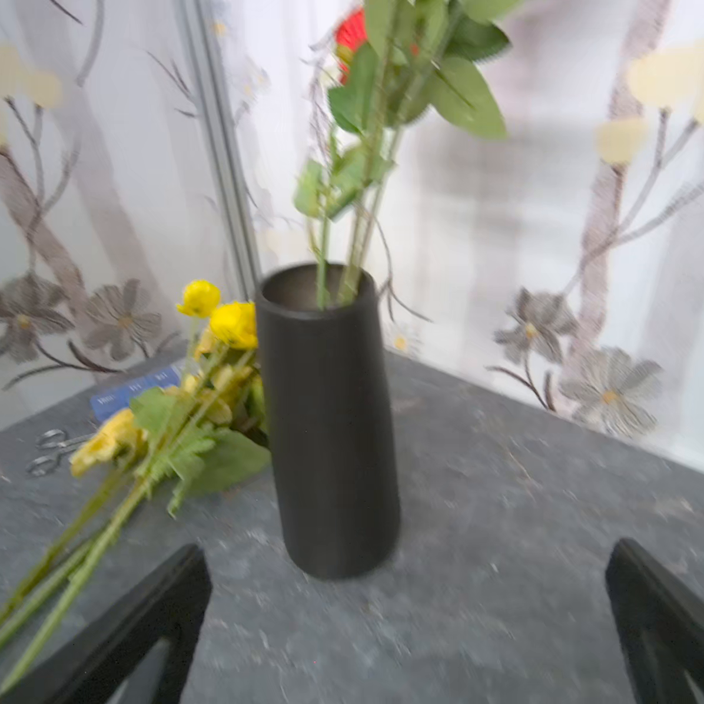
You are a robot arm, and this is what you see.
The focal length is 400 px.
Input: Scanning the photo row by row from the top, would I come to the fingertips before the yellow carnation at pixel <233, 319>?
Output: No
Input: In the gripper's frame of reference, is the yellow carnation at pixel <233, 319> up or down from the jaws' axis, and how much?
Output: Down: 7.9 cm
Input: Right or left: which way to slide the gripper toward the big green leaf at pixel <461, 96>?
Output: Right
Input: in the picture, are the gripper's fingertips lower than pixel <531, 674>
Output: No
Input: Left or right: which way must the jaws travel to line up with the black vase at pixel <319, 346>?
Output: Left
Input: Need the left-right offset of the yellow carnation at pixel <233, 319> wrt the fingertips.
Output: Left: 17.9 cm
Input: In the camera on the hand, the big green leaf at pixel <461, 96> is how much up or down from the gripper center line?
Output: Up: 10.4 cm
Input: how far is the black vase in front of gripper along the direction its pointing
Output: 12.5 cm
